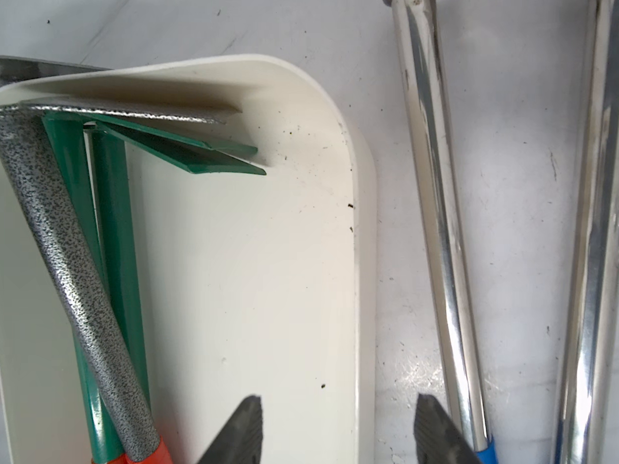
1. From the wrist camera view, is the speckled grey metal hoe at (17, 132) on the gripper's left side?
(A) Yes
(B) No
(A)
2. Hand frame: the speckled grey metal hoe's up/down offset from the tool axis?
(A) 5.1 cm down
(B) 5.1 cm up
(B)
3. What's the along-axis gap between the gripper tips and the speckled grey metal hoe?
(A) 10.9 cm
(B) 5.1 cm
(A)
